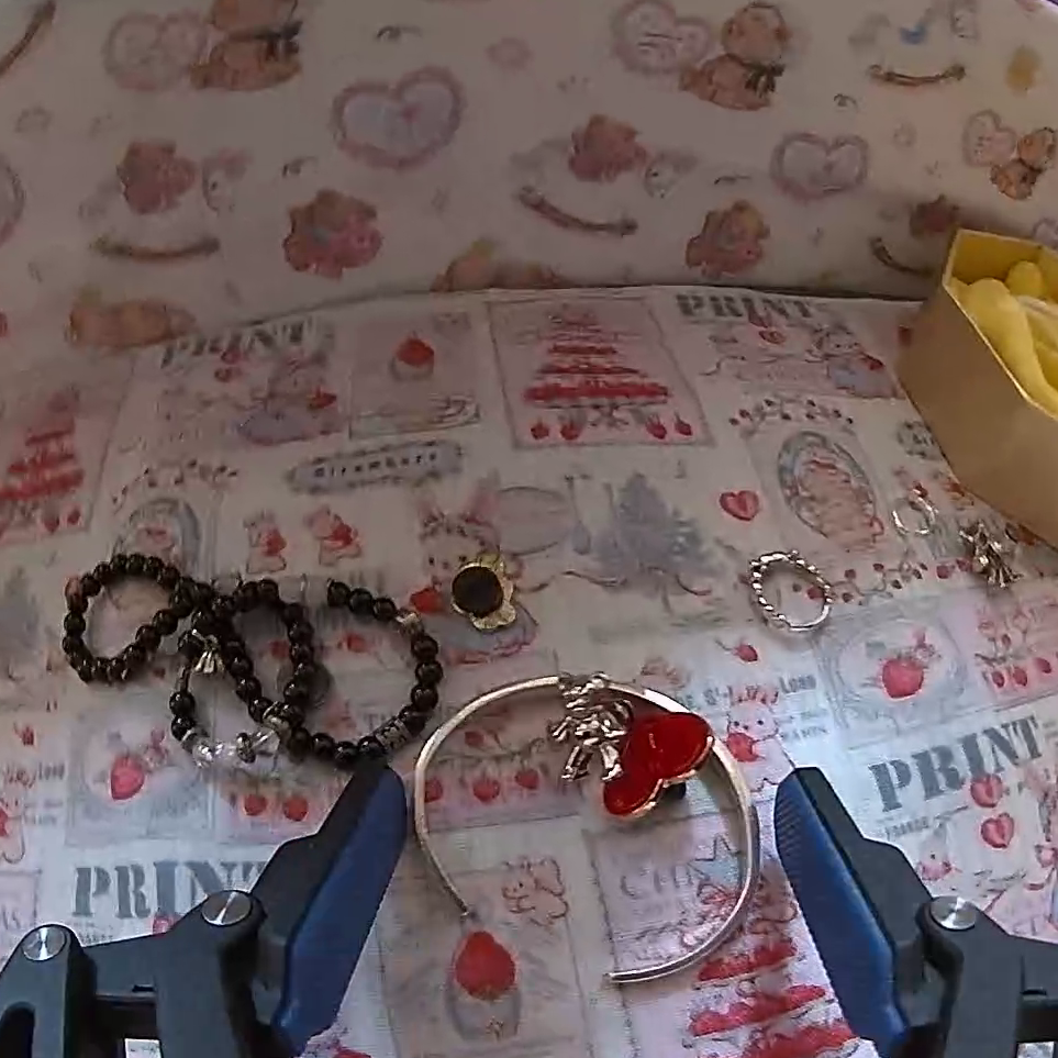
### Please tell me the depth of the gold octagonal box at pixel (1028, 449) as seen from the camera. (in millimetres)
Somewhere near 159 mm.

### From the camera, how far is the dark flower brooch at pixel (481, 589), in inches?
About 5.9 in.

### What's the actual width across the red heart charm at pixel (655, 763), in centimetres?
roughly 1.4 cm

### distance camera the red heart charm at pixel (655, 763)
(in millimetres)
126 mm or so.

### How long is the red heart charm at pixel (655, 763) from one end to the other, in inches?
Roughly 0.9 in at its longest.

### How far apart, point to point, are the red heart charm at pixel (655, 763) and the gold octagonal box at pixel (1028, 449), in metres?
I'd say 0.140 m.

